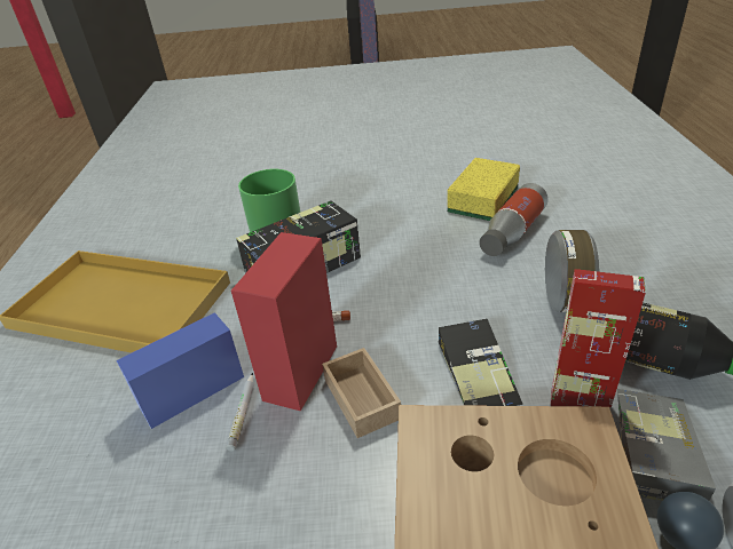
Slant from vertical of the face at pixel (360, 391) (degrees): 90
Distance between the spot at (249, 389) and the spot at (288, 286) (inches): 5.4
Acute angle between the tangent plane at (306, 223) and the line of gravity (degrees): 90
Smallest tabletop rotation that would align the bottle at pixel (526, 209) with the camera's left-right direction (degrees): 55
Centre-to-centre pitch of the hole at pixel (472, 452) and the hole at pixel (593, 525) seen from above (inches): 3.5
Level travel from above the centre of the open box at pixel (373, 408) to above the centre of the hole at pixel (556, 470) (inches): 7.1
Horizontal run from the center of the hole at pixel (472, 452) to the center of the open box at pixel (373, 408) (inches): 5.1
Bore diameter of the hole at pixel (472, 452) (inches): 1.2
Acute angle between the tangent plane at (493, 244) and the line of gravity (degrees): 1
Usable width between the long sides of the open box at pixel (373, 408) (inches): 1.5
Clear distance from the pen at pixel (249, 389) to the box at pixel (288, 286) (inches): 0.4
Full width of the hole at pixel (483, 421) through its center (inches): 0.3
